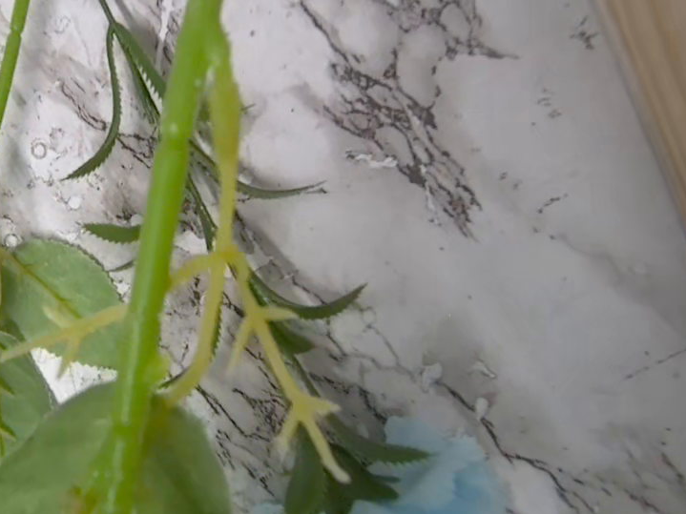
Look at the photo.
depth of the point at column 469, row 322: 238 mm
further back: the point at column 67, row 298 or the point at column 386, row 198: the point at column 386, row 198
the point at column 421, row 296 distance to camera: 233 mm
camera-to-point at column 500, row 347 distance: 240 mm
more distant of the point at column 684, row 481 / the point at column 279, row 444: the point at column 684, row 481
